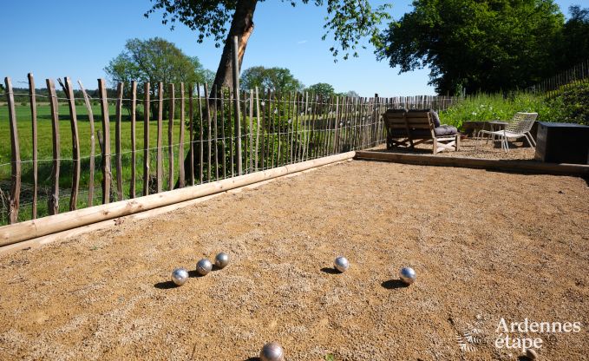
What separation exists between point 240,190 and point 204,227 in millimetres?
1704

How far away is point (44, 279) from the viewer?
2762 mm

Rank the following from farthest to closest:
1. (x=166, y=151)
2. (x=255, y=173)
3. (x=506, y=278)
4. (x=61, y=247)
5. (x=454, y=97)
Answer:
(x=454, y=97) → (x=166, y=151) → (x=255, y=173) → (x=61, y=247) → (x=506, y=278)

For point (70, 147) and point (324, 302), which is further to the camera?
point (70, 147)

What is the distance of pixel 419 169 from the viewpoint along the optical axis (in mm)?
7422

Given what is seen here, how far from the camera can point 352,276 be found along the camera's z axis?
2.78m

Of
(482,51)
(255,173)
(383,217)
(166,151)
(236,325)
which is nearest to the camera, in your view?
(236,325)

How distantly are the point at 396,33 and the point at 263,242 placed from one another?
36.3 m

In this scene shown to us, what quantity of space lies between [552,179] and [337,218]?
438cm

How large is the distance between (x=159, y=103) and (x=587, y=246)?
15.6 feet

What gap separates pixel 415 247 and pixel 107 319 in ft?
8.36

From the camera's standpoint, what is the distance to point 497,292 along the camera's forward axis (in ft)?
8.19

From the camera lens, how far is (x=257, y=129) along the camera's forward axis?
6043 mm

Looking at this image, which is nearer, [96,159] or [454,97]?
[96,159]

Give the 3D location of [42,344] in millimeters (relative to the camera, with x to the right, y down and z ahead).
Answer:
(-1400, 915, 2000)

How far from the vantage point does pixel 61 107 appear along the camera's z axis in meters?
3.86

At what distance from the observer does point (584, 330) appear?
208 cm

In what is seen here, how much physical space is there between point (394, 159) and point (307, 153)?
2257 millimetres

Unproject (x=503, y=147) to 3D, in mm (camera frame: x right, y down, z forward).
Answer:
(5578, -891, 9586)

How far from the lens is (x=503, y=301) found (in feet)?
7.82

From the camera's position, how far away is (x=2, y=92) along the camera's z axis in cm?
323

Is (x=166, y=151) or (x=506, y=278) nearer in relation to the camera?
(x=506, y=278)

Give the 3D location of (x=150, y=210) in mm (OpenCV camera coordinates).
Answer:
(-1730, 360, 4316)
